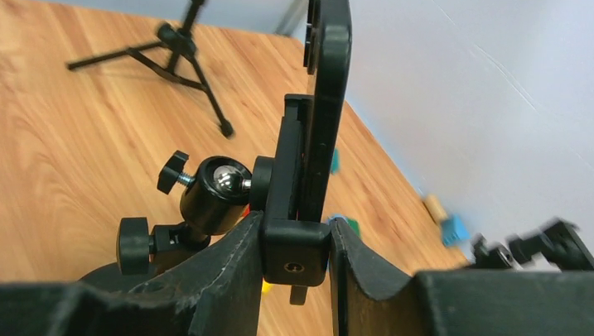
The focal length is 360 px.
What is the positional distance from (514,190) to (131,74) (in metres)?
0.588

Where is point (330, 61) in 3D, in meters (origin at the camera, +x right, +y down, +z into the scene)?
(0.008, -0.025, 0.085)

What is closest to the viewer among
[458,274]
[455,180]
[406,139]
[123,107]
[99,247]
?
[458,274]

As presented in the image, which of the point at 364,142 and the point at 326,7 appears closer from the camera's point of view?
the point at 326,7

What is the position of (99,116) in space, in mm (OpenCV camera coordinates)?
(-206, -54, 381)

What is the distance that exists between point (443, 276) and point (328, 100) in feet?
0.213

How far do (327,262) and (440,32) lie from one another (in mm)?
588

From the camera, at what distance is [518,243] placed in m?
0.296

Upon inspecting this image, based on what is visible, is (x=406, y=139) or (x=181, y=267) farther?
(x=406, y=139)

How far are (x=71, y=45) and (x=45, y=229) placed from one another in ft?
0.782

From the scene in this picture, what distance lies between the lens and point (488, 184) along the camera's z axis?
0.585m

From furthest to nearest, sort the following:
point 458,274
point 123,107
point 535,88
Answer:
point 535,88 → point 123,107 → point 458,274

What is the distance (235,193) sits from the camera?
15.4cm

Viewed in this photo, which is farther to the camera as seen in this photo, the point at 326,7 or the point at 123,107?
the point at 123,107

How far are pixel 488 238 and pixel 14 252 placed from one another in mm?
638

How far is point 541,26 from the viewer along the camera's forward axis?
50.4 centimetres

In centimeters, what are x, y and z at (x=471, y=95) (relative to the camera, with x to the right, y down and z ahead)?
(29.1, -12.0, 58.0)

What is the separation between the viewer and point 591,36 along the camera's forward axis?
470 mm

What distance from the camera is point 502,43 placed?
1.772 feet

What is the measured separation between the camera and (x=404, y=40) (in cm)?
63.9

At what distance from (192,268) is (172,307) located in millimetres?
29

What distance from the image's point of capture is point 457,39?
0.580 meters

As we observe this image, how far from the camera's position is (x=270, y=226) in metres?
0.119
